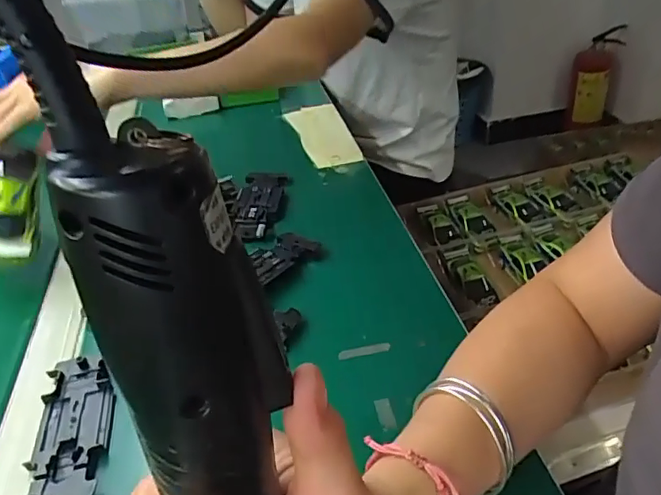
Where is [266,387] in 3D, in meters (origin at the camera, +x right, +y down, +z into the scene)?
(-0.018, 0.040, 0.151)

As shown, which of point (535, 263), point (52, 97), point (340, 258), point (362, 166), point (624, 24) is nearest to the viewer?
point (52, 97)

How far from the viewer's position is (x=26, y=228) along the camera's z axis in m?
0.505

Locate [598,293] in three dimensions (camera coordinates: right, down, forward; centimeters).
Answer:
(16.4, 2.8, 31.8)

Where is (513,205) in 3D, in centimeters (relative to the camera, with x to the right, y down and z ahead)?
(31.5, -7.2, 90.1)

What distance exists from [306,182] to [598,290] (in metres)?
0.361

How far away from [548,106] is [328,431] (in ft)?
6.139

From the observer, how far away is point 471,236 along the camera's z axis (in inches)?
33.16

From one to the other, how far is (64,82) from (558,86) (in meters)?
1.898

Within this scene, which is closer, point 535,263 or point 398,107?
point 535,263

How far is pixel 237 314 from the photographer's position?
0.140 m

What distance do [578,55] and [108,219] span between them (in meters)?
1.881

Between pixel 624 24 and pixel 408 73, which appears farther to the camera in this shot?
pixel 624 24

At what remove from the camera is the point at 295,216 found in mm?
543

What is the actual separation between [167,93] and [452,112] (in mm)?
580

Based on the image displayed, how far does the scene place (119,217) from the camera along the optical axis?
0.115 m

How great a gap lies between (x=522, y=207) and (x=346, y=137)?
1.202ft

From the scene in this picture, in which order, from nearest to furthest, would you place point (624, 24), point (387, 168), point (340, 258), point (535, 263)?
point (340, 258) < point (535, 263) < point (387, 168) < point (624, 24)

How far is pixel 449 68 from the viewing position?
868 millimetres

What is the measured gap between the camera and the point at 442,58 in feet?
2.774

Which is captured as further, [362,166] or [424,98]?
[424,98]

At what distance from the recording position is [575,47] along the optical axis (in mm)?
1650

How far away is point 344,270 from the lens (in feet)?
1.552
